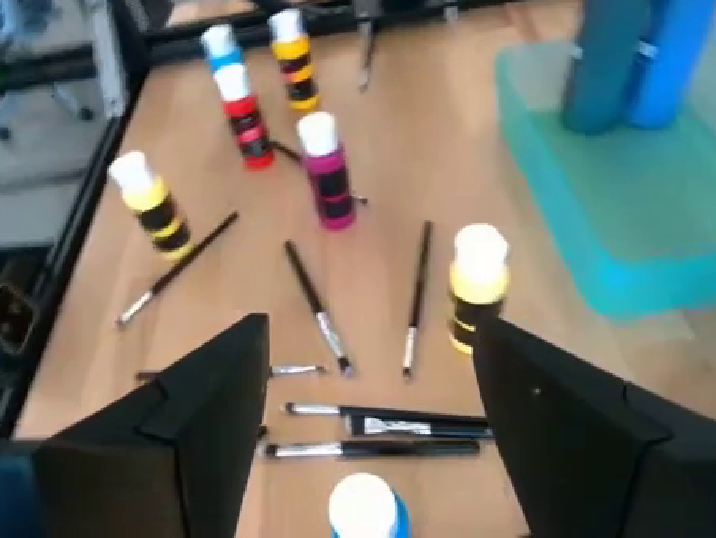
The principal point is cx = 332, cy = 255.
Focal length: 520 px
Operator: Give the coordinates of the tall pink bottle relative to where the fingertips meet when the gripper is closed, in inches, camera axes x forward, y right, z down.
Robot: (10.4, -0.8, -4.2)
